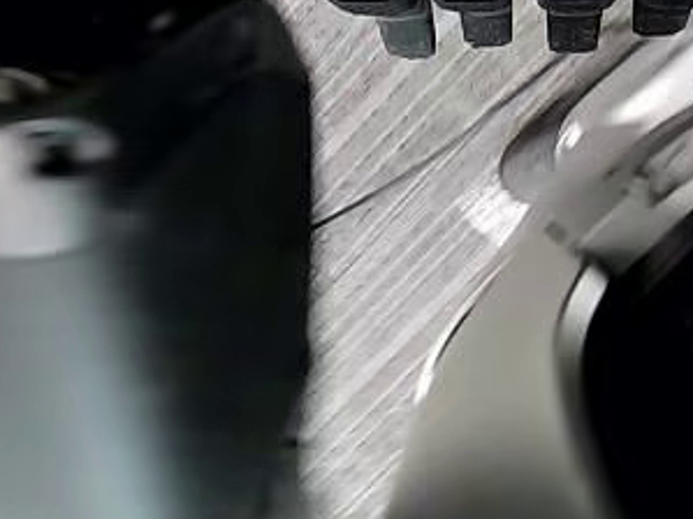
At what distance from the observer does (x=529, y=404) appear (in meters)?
0.105

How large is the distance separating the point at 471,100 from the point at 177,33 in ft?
1.875

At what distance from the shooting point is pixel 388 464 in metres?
0.722

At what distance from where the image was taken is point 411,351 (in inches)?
26.73

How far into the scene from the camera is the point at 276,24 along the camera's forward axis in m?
0.056

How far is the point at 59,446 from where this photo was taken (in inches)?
2.12

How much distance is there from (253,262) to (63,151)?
0.015 meters

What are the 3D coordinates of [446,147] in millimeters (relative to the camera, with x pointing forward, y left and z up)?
(613, -85, 98)

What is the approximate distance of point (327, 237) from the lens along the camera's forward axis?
66.7 centimetres

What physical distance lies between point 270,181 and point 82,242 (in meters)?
0.013

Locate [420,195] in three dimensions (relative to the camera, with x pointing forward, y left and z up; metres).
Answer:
(0.632, -0.064, 0.056)

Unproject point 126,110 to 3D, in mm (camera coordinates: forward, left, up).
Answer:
(45, 13, 9)

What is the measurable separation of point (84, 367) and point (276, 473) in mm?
21

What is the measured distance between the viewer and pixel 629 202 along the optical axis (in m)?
0.189

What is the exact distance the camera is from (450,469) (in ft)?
0.399

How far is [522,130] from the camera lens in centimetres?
58.8

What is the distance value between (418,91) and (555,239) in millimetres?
443
